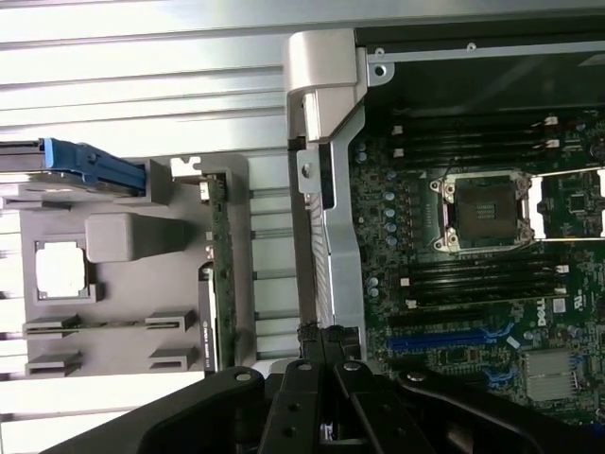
Distance of the gpu located at x=217, y=283 from camera < 10 cm?
No.
Distance of the point at x=410, y=16 from camera < 54 cm?
Yes.
Distance of the point at x=388, y=318 from camera < 50 cm?
Yes.
Distance of the point at x=453, y=111 from camera < 20 cm?
No.
